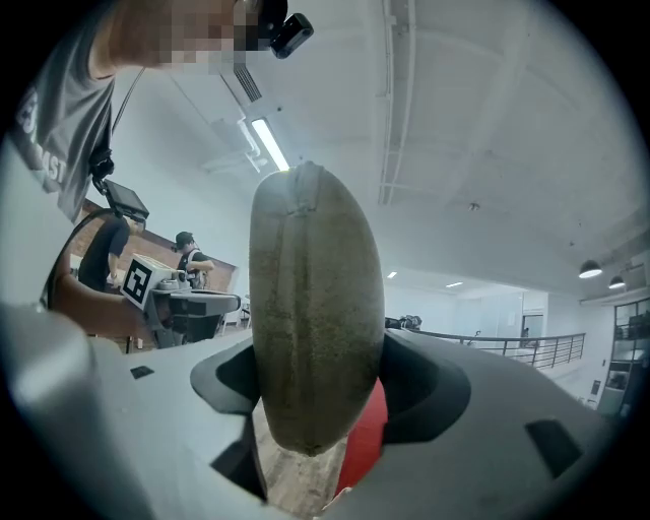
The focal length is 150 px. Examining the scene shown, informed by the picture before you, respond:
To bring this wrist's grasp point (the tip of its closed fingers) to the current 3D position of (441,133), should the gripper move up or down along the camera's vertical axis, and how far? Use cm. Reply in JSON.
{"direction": "up", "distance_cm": 186.1}

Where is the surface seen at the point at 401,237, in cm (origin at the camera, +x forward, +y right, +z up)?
(302.0, 162.3, 43.6)

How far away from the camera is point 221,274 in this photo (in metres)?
3.153

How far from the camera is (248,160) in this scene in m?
1.925

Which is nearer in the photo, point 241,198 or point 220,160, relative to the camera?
point 220,160

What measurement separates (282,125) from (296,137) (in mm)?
290

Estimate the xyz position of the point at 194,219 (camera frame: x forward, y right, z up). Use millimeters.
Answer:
(2260, -2383, 694)

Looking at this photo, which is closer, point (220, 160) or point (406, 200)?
point (220, 160)

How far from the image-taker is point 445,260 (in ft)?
8.882

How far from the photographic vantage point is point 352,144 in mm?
2083

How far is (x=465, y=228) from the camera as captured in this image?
265.8 centimetres

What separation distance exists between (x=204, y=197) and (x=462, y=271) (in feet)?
17.581

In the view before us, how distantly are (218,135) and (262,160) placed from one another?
1.122 m

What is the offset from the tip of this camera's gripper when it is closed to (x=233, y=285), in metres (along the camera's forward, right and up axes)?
(3.296, -2.244, -0.639)

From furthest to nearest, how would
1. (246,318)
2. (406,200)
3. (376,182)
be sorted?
(246,318) > (406,200) > (376,182)

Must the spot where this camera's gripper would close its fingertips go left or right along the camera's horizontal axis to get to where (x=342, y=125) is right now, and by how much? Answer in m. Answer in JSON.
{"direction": "right", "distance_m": 0.266}

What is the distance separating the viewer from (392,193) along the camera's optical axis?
2.875 meters

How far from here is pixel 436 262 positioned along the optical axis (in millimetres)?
2754

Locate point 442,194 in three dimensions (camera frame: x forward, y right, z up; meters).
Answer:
(2.595, 2.447, 1.320)

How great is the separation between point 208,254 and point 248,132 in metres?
2.385

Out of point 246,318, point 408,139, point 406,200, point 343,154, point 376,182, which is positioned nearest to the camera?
point 408,139

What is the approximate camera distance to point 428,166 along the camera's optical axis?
2.137 m

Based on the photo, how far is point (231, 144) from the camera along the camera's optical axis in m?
2.094

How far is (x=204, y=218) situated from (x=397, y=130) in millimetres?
3572

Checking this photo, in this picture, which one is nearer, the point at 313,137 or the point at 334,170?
the point at 313,137

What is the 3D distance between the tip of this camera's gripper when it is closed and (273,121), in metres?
2.807

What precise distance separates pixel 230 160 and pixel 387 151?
240.2cm
